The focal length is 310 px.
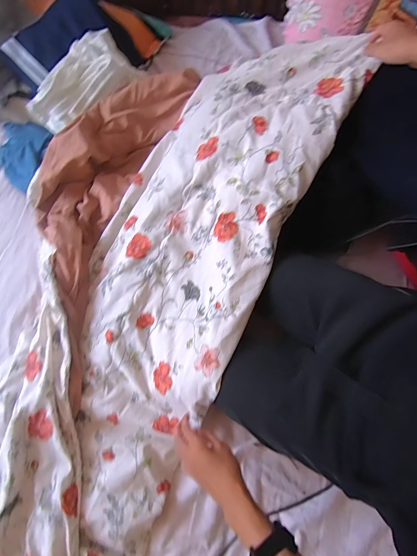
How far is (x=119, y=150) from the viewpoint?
75.4 centimetres

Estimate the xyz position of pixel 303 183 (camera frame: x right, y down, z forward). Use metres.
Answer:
(0.181, -0.180, 0.593)

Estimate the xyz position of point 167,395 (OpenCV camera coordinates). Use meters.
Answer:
(-0.080, 0.229, 0.607)

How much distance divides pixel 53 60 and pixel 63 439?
0.823m

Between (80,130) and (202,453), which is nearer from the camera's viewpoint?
(202,453)

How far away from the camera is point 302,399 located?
481 mm

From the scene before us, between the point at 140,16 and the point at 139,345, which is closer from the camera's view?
the point at 139,345

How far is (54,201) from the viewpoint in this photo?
73.3 cm

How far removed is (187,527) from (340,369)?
0.445 m

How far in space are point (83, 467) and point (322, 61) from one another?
949 millimetres

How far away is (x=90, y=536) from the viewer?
0.590 m

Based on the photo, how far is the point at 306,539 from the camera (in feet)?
1.929

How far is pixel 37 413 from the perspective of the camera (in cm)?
58.9

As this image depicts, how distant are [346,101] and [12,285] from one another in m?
0.822

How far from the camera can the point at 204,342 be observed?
1.897 feet

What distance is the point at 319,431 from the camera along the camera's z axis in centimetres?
44.9

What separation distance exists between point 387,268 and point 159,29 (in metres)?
0.843

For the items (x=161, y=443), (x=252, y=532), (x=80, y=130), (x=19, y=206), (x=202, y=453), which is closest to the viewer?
(x=252, y=532)

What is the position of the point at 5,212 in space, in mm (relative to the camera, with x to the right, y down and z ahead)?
(-498, -161, 762)

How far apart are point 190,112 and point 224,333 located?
51.8 centimetres

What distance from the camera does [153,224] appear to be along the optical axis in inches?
25.28

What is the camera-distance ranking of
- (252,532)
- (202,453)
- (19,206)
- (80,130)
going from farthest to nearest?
1. (19,206)
2. (80,130)
3. (202,453)
4. (252,532)

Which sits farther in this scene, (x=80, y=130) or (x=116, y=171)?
(x=116, y=171)
